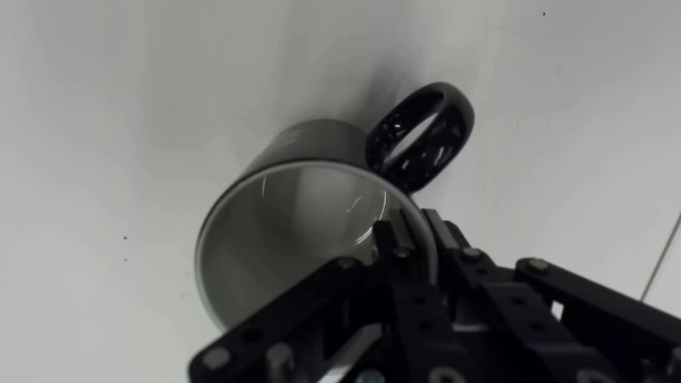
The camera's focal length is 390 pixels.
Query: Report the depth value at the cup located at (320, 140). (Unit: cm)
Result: 16.5cm
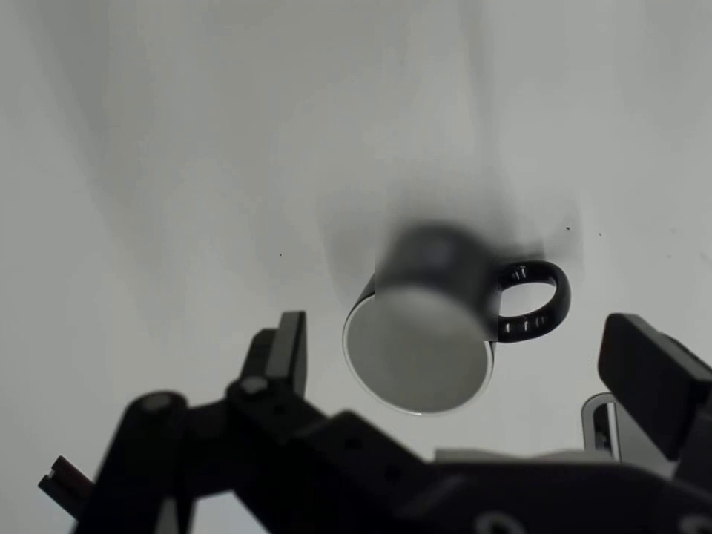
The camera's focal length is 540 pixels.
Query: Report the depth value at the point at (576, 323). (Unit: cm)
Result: 36.6cm
